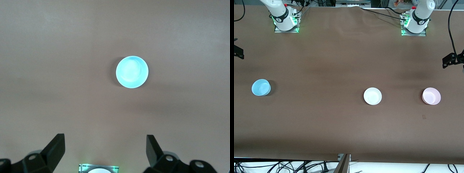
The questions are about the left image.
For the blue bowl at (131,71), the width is 122 millimetres.
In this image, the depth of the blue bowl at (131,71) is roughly 552 millimetres.
